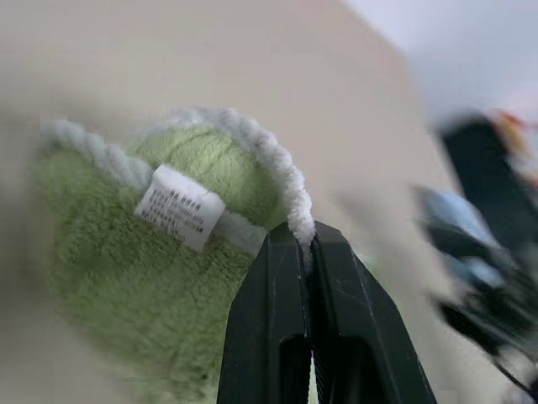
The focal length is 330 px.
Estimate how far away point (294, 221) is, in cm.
8.5
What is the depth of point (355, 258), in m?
0.075
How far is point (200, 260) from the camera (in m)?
0.104
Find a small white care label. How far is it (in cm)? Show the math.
Position in the image: (176, 204)
Edge pixels: (148, 190), (214, 226)
Size in the image = √((214 - 148)² + (226 - 190)²) = 75 px
Real size ≈ 2.3 cm
Distance from the camera = focal length · real size / size in the image = 330 · 2.3 / 75 = 10.1 cm
